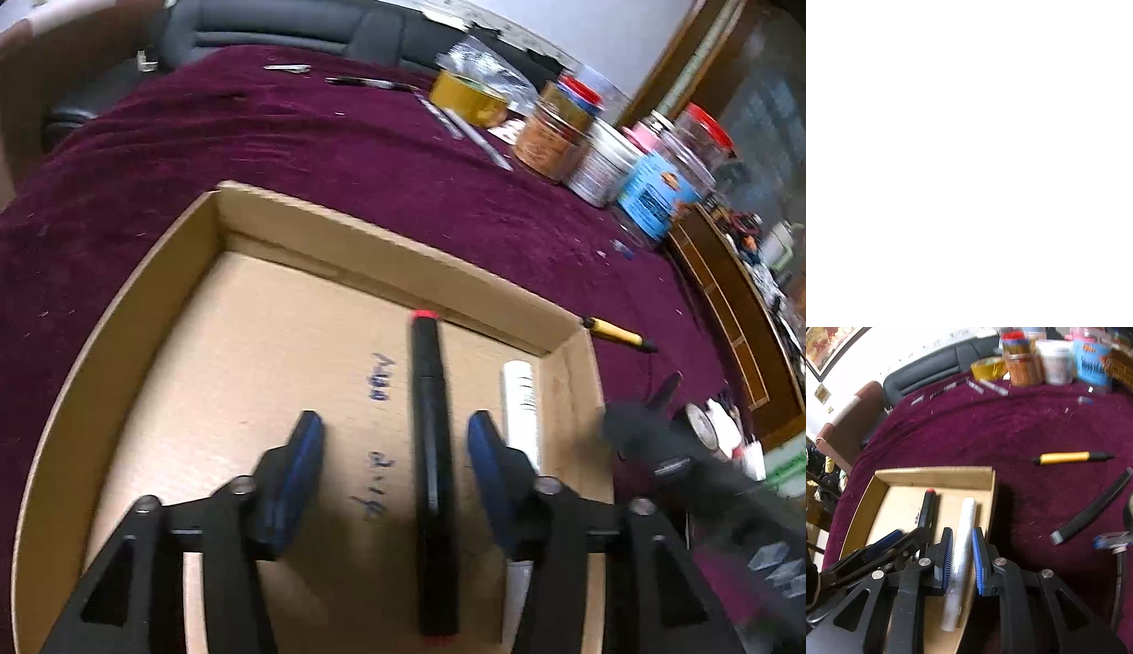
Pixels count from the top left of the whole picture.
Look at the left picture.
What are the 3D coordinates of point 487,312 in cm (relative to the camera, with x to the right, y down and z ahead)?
(4.2, -0.7, 16.5)

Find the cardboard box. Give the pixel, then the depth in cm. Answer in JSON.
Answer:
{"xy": [112, 347], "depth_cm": 8.7}

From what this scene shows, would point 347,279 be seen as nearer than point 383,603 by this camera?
No

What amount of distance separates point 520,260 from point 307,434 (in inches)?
7.93

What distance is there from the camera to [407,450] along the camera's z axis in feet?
0.433

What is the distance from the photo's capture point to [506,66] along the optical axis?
0.957 metres

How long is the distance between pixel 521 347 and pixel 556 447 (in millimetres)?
59

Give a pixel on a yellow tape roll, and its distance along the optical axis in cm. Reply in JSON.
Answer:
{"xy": [474, 97], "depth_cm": 36.7}

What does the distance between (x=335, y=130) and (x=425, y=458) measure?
0.887ft

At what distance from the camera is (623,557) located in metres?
0.054

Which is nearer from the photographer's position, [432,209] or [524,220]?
[432,209]

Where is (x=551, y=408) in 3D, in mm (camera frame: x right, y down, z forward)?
(75, 41, 159)

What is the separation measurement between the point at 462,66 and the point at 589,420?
4.248ft

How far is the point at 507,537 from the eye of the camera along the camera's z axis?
69 millimetres

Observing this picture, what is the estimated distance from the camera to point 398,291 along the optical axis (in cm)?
16.3

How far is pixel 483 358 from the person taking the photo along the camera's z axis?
170 mm

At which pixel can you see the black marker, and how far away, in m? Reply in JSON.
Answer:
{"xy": [431, 458], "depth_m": 0.119}

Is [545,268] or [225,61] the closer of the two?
[545,268]

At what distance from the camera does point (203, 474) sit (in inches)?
3.88

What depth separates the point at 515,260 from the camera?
23.9 centimetres
